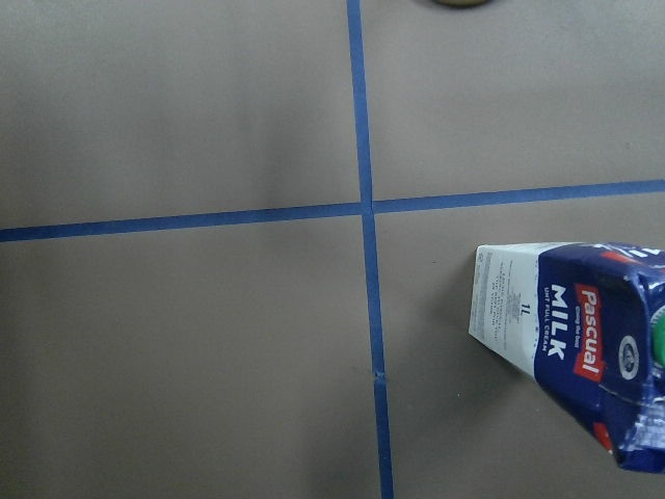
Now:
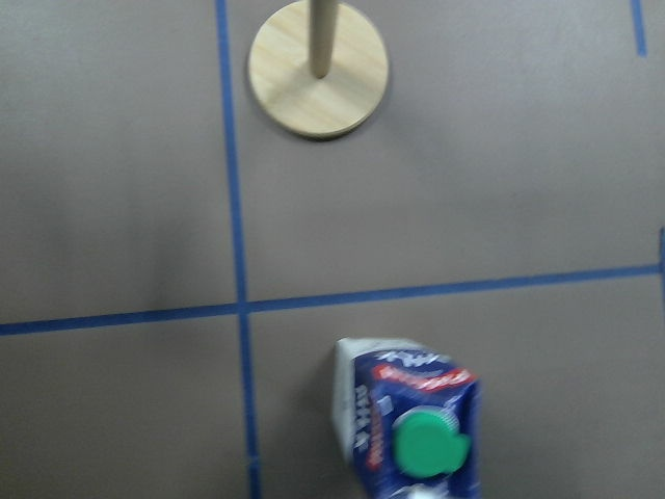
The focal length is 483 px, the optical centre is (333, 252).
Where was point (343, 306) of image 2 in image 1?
[483, 206]
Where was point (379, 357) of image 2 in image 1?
[593, 246]
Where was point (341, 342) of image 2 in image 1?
[484, 247]
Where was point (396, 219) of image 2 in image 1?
[549, 104]
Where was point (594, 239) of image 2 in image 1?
out of view
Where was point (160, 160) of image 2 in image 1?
[271, 31]
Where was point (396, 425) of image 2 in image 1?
[656, 320]
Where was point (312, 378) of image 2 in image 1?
[445, 289]
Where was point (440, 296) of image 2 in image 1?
[596, 197]
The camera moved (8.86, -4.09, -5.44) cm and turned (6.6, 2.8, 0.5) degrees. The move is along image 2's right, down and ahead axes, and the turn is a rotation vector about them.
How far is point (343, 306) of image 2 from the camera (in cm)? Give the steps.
In image 1: (483, 206)
Lens distortion: small
With the camera's turn undone = (483, 206) rotated by (-6.6, -2.8, -0.5) degrees = (457, 261)
Shift in x = 457 - 343 = 114 px
Pixels from centre = 457 - 333 = 124 px
Depth = (focal length * move right - pixels from centre * move ahead) / shift = (483 * 8.86 - 124 * (-5.44)) / 114 = (4279.38 - (-674.56)) / 114 = 4953.94 / 114 = 43.5 cm
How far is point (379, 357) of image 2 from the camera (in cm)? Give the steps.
In image 1: (593, 246)
Lens distortion: small
With the camera's turn undone = (593, 246) rotated by (-6.6, -2.8, -0.5) degrees = (565, 299)
Shift in x = 565 - 379 = 186 px
Pixels from centre = 565 - 333 = 232 px
Depth = (focal length * move right - pixels from centre * move ahead) / shift = (483 * 8.86 - 232 * (-5.44)) / 186 = (4279.38 - (-1262.08)) / 186 = 5541.46 / 186 = 29.8 cm
